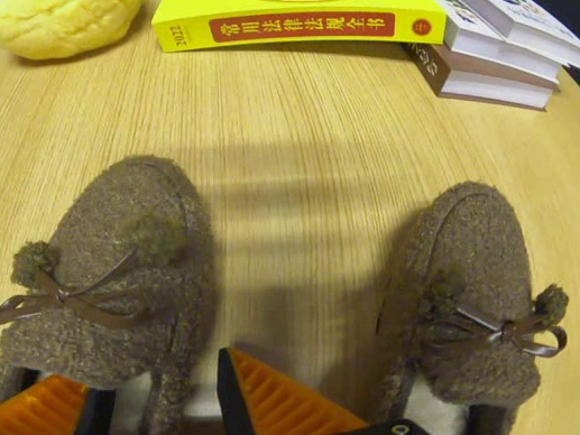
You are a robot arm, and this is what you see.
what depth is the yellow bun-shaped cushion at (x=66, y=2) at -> Its depth is about 22.4cm.
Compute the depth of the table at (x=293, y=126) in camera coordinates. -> Roughly 26.3cm from the viewpoint.
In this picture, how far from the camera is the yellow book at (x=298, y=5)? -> Roughly 26.7cm from the viewpoint.
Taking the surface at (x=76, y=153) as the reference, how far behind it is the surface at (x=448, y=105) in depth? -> Around 6.4cm deeper.
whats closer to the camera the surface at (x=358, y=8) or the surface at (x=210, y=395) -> The surface at (x=210, y=395), by the look of it.
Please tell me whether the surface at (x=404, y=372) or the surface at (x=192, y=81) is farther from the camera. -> That's the surface at (x=192, y=81).
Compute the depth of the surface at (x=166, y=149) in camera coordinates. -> 24.2cm or so.
